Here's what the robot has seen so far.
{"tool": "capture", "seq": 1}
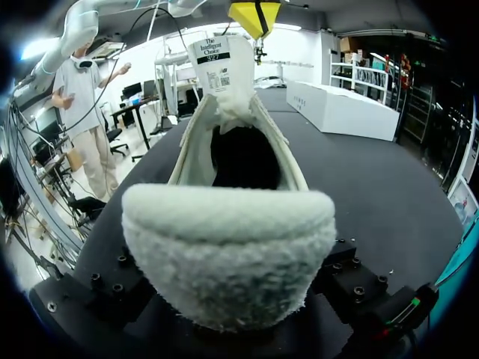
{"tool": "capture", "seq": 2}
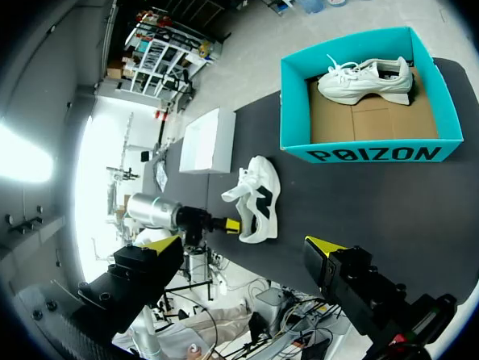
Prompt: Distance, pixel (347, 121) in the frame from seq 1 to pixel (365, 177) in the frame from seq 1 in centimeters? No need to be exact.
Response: approximately 19 cm

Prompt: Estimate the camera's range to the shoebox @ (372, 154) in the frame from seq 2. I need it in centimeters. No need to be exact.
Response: approximately 28 cm

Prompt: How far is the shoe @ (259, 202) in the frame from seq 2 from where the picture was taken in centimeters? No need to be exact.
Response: approximately 51 cm

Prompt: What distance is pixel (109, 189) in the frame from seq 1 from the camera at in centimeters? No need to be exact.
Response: approximately 108 cm

